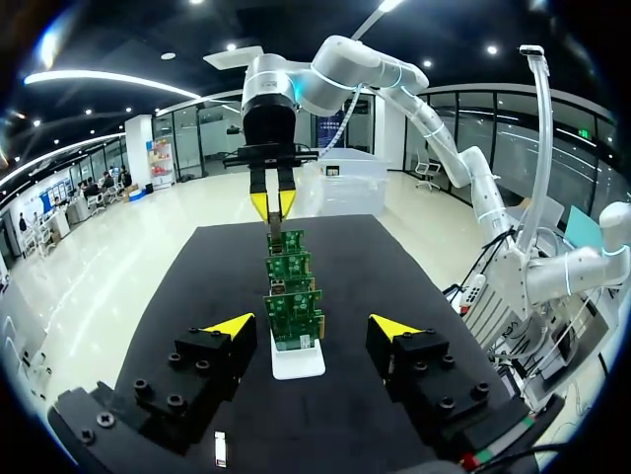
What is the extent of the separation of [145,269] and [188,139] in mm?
4341

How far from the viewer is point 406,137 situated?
4803 mm

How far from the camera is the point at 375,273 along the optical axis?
48.9 cm

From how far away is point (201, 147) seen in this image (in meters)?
4.476

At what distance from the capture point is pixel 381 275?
48.4 centimetres

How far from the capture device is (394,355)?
0.068 m

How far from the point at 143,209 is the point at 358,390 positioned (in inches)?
191.79

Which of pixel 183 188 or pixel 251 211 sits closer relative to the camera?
pixel 251 211

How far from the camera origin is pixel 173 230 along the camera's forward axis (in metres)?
2.367

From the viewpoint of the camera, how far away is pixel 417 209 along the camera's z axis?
9.984 ft

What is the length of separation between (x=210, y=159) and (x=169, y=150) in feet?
4.257

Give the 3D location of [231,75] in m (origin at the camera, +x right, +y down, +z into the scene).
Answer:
(-1.935, -3.688, 3.256)

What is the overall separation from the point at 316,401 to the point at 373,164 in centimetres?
252.6

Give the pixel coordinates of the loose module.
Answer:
[221,449]

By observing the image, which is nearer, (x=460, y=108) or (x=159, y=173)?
(x=460, y=108)

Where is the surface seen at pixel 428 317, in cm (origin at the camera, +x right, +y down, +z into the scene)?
(22.3, 15.5, 35.5)

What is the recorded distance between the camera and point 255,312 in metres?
0.379
